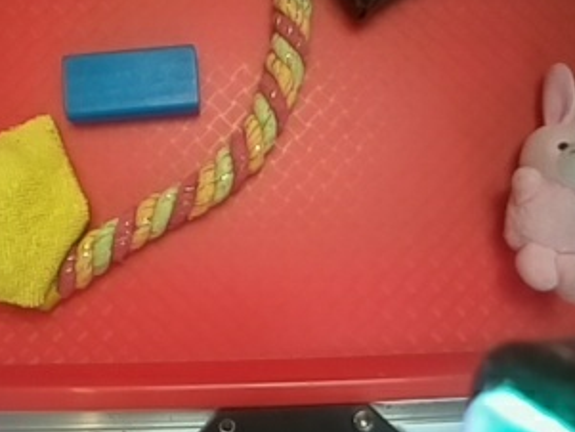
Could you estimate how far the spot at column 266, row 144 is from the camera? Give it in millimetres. Close to 303 millimetres.
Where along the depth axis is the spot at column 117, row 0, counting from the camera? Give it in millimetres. About 317 millimetres.
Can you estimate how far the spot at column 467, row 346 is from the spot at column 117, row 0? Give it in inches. Just about 9.7 inches.
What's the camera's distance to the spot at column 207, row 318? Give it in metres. The depth is 0.303 metres.
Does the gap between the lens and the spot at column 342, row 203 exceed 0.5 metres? no
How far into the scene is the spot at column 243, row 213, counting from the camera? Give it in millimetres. Depth: 308 millimetres.
